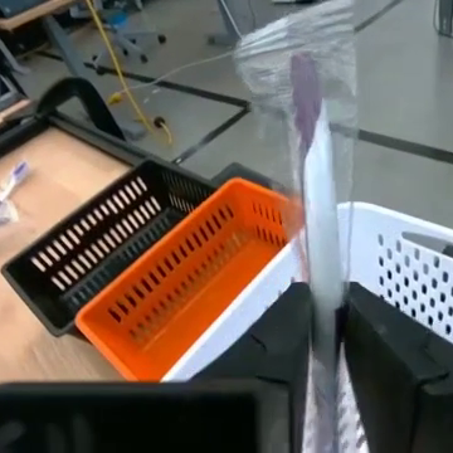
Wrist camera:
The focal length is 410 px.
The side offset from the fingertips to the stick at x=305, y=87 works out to 0.5 cm to the left.
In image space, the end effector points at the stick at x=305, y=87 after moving up.
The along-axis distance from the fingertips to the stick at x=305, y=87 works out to 1.2 cm.
